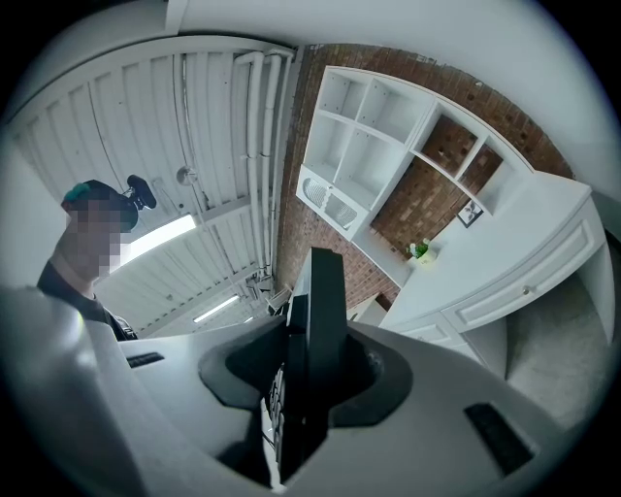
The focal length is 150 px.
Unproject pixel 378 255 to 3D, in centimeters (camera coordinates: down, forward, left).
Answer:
(7.4, 105.1, -51.8)

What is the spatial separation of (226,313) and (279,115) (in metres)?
5.334

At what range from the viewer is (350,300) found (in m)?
1.966

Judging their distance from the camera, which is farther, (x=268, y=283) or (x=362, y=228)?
(x=268, y=283)

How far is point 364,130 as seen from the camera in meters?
0.650

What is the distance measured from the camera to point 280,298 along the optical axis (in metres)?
3.522

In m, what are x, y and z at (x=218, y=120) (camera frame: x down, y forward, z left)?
(-1.314, 1.113, 0.960)

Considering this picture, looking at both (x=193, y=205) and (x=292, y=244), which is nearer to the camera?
(x=193, y=205)

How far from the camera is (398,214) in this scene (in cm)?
101.7

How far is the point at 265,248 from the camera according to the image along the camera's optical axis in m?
2.772

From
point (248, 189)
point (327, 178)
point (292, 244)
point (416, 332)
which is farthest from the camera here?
point (292, 244)

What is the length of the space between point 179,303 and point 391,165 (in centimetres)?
426.9

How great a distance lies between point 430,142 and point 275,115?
1.411m

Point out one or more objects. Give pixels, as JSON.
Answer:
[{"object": "keyboard", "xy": [277, 408]}]

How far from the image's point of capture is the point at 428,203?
2.682 ft

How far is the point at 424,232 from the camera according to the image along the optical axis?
3.016ft

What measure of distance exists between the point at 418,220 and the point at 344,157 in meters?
0.685

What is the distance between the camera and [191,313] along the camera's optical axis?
279.5 centimetres
